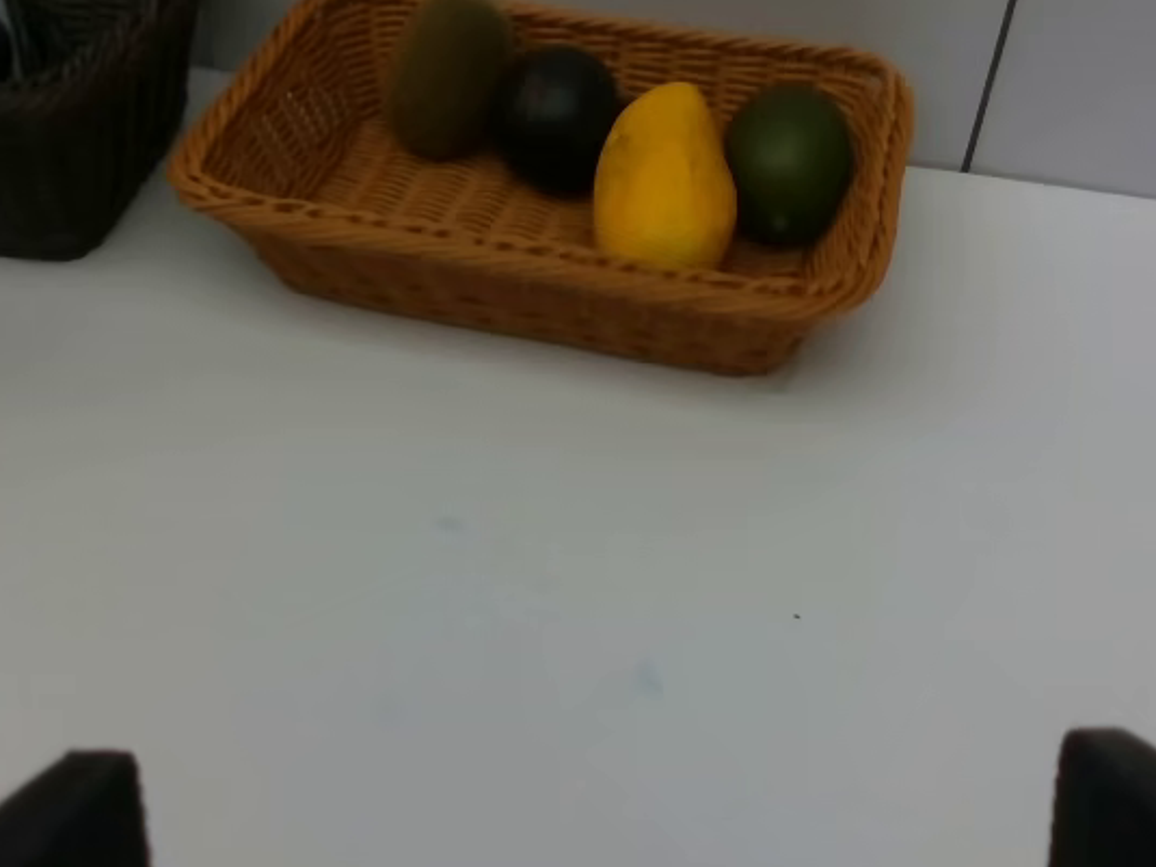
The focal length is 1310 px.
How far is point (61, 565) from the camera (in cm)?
49.6
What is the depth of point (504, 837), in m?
0.423
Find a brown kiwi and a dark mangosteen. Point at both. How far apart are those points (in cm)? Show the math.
Brown kiwi: pixel (444, 70), depth ≈ 62.2 cm
Dark mangosteen: pixel (558, 115), depth ≈ 60.4 cm
Gap across the image ≈ 6.0 cm
Depth gap = 62.2 - 60.4 = 1.8 cm
Straight-line distance = sqrt(gap across the image^2 + depth gap^2) = sqrt(6.0^2 + 1.8^2) = 6.3 cm
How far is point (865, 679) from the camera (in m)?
0.468
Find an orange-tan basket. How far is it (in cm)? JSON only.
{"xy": [517, 295], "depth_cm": 55.1}
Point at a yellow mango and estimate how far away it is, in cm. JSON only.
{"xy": [664, 174], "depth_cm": 55.9}
